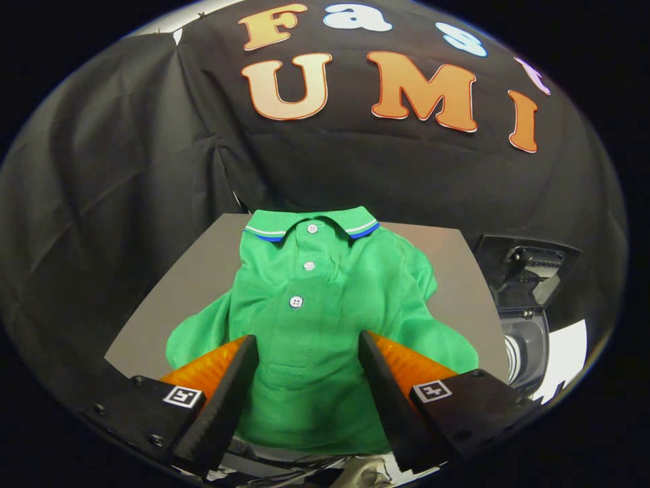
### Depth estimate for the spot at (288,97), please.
0.581 meters

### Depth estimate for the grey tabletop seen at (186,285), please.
0.239 meters

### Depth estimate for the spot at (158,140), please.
0.455 meters

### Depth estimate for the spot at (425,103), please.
0.517 meters

